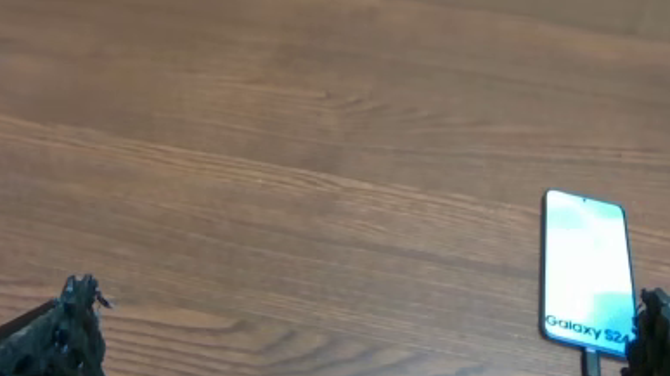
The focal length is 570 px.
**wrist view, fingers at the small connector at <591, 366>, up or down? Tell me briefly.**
It's down.

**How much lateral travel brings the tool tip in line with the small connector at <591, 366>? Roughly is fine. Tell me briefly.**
16cm right, roughly.

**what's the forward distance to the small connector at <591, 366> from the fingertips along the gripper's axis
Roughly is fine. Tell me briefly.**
22cm or so.

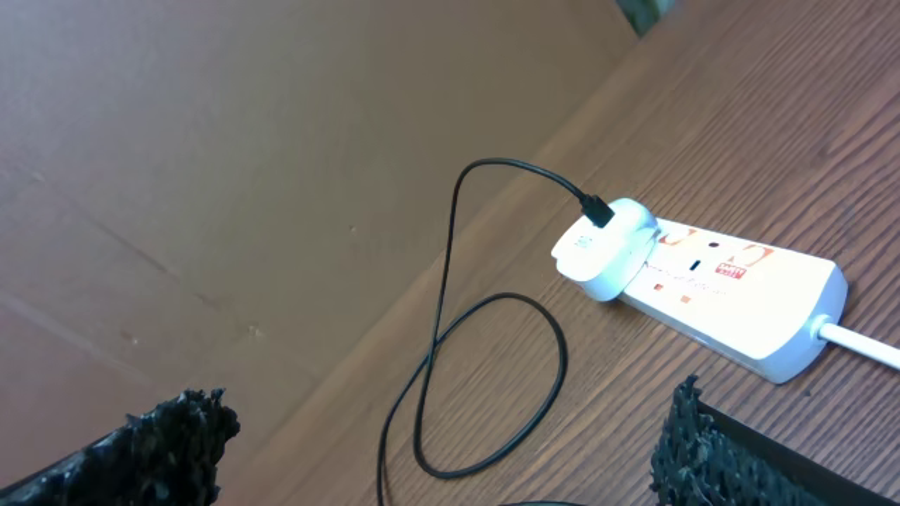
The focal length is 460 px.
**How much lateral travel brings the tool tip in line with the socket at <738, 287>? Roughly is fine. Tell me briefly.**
16cm right, roughly.

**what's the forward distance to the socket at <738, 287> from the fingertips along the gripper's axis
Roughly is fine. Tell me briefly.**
14cm or so.

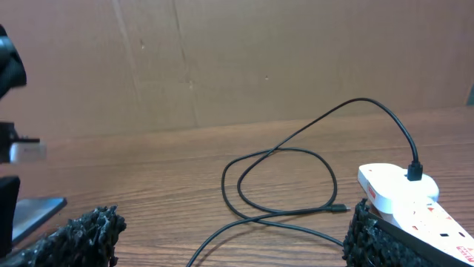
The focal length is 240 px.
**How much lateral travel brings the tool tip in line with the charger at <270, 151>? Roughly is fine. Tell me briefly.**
7cm right, roughly.

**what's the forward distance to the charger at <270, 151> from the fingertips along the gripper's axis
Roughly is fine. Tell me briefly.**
35cm or so.

